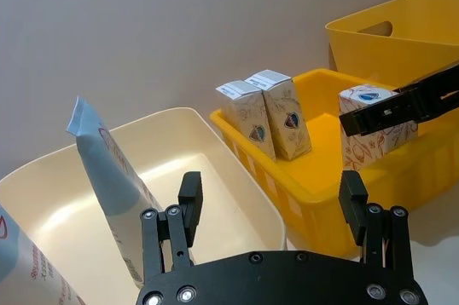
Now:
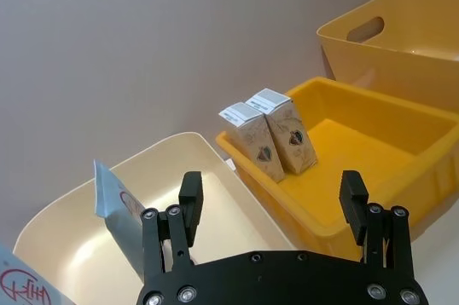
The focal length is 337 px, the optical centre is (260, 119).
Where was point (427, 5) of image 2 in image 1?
[438, 13]
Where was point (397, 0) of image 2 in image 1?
[408, 6]
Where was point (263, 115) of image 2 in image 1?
[261, 91]
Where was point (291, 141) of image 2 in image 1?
[286, 123]
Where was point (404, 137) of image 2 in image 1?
hidden
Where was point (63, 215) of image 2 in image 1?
[43, 175]
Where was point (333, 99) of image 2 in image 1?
[334, 91]
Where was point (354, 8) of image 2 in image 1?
[365, 8]
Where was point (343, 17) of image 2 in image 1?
[353, 15]
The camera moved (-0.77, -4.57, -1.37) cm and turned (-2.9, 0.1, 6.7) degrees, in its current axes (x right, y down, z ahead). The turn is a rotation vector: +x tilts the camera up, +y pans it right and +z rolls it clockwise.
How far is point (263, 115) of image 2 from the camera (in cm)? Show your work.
Match in image 1: (261, 91)
Lens distortion: small
Corrected for the turn = (261, 91) rotated by (2.9, -0.1, -6.7) degrees = (256, 74)
Shift in y = 74 - 115 = -41 px
Pixels from centre = 74 - 119 = -45 px
Depth = (focal length × move down - pixels from centre × move ahead) / shift = (337 × (-4.57) - (-45) × (-1.37)) / (-41) = (-1540.09 - 61.65) / (-41) = -1601.74 / (-41) = 39.1 cm
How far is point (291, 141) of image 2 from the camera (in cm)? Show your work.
Match in image 1: (286, 123)
Lens distortion: small
Corrected for the turn = (286, 123) rotated by (2.9, -0.1, -6.7) degrees = (285, 103)
Shift in y = 103 - 141 = -38 px
Pixels from centre = 103 - 119 = -16 px
Depth = (focal length × move down - pixels from centre × move ahead) / shift = (337 × (-4.57) - (-16) × (-1.37)) / (-38) = (-1540.09 - 21.92) / (-38) = -1562.01 / (-38) = 41.1 cm
